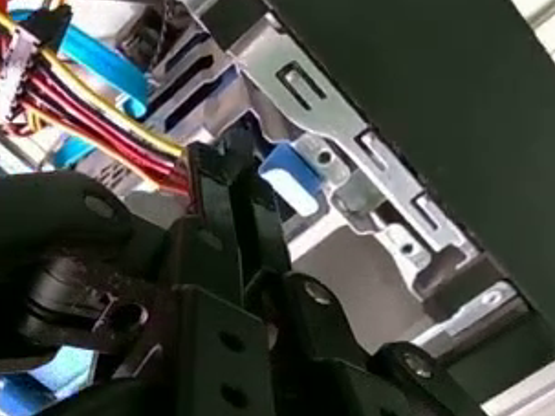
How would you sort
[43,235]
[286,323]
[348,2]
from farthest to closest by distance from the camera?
[348,2]
[286,323]
[43,235]

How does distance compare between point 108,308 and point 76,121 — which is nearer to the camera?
point 108,308

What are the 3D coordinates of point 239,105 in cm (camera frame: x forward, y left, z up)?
(19.2, 1.0, 2.7)

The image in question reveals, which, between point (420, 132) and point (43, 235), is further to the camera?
point (420, 132)

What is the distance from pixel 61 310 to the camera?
105 millimetres

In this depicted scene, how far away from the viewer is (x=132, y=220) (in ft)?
0.380

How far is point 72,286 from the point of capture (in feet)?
0.343

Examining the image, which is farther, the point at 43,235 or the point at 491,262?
the point at 491,262

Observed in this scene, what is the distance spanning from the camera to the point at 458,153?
170 mm

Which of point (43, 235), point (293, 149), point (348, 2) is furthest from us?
point (293, 149)

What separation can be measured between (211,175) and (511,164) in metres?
0.071

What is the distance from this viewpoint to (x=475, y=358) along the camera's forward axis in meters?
0.198

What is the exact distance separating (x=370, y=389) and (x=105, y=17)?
0.810 feet

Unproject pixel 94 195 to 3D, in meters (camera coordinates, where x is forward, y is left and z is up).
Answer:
(0.114, 0.029, 0.002)

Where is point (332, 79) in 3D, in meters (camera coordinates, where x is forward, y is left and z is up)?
(0.160, -0.011, 0.027)

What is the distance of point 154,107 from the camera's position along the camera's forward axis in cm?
23.9

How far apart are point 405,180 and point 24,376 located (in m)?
0.122

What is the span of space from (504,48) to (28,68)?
99mm

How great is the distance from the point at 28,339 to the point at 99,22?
0.230m

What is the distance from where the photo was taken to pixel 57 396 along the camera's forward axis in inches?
8.12

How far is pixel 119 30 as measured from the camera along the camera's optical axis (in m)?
0.308

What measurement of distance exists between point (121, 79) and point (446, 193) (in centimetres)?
9.9

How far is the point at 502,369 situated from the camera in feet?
0.660
